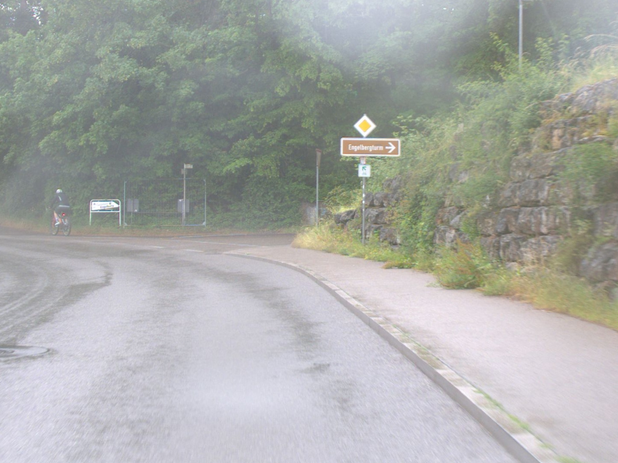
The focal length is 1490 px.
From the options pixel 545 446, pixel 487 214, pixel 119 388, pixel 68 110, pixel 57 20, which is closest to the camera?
pixel 545 446

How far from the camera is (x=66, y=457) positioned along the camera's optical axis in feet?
29.1

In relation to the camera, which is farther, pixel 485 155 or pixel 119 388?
pixel 485 155

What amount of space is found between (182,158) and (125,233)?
3.63 m

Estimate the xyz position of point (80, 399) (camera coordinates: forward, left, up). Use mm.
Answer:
(11529, 1775, -1295)

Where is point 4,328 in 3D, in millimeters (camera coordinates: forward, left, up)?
(17252, 3537, -1119)

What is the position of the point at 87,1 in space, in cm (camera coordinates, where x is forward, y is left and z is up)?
(5704, 851, 881)

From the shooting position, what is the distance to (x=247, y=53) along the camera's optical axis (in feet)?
185

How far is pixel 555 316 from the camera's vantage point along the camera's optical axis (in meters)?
18.1

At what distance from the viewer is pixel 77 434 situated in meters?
9.74

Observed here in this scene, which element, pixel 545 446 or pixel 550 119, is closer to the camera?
pixel 545 446

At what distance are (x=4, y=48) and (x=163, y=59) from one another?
15.3m

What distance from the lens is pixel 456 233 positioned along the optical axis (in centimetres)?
2954

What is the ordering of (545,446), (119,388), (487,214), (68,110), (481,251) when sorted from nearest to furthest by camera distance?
1. (545,446)
2. (119,388)
3. (481,251)
4. (487,214)
5. (68,110)

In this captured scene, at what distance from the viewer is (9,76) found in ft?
207

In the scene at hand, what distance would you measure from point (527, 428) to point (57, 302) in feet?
44.0

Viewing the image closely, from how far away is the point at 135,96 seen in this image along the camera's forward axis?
56.8 m

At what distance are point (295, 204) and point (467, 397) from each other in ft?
148

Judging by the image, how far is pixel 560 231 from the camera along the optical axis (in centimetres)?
2121

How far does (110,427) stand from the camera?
1011 centimetres

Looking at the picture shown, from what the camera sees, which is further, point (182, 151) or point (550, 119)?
point (182, 151)

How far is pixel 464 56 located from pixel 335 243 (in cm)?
1739

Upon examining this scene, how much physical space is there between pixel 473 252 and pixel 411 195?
10.3 meters
